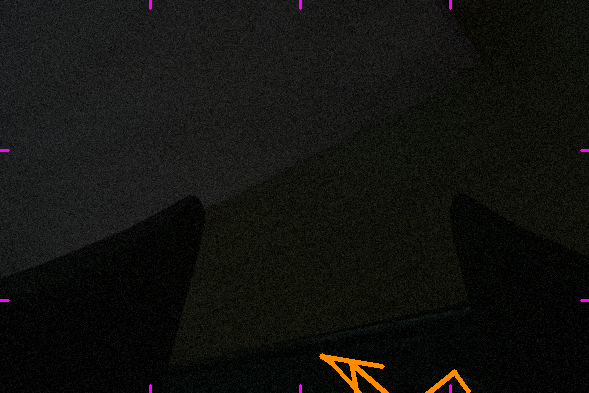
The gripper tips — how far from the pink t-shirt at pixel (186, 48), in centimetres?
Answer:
The pink t-shirt at pixel (186, 48) sits 14.5 centimeters from the gripper's fingertips.
